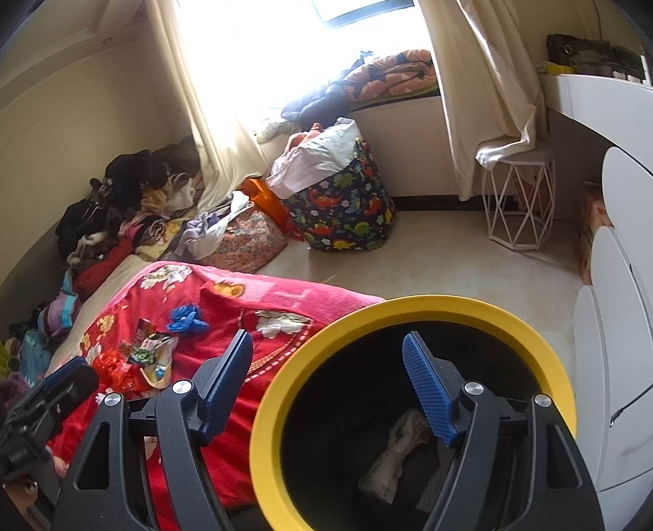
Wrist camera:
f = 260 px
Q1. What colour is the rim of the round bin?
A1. The rim of the bin is yellow.

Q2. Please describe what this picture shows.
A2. The picture shows a cluttered bedroom with a bed, a large heap of clothes, a patterned bag near the window, and gripper jaws in the foreground beside an open round bin.

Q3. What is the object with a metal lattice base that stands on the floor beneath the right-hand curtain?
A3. It is a small stool or side table.

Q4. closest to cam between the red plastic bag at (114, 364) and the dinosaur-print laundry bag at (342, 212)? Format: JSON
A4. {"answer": "red plastic bag"}

